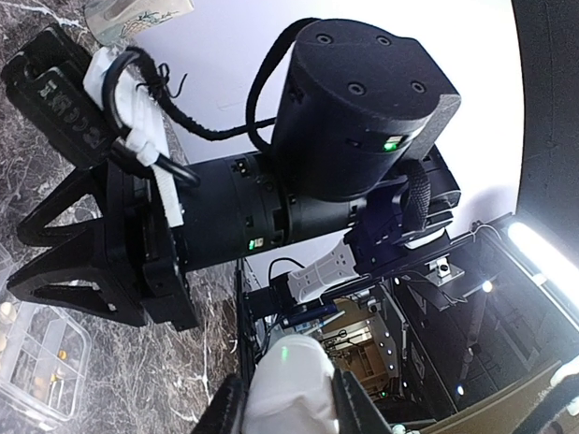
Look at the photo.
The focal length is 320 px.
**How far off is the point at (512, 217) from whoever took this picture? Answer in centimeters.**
The camera is 93.1cm from the point at (512, 217).

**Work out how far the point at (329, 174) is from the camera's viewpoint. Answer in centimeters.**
Close to 12.5cm.

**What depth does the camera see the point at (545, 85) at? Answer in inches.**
I'd estimate 84.6in.

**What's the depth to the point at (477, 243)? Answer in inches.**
Close to 37.1in.

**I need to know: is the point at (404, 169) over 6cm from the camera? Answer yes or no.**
Yes

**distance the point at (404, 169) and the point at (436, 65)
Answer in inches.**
Close to 2.1in.

